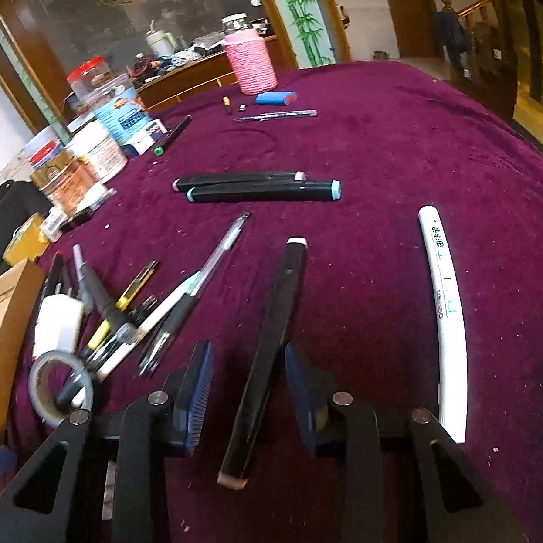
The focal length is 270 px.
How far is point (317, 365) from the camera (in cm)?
12.9
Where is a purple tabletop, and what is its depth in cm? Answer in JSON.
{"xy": [404, 151], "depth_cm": 20.7}
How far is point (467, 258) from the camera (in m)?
0.128
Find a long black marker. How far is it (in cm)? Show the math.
Location: (269, 347)
Opposite edges: (253, 359), (279, 367)
Size in pixels = sqrt((279 - 253)**2 + (367 - 359)**2) = 27 px
True size ~ 1.3 cm
Depth = focal length * true size / size in pixels = 270 * 1.3 / 27 = 13.0 cm
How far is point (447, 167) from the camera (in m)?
0.177
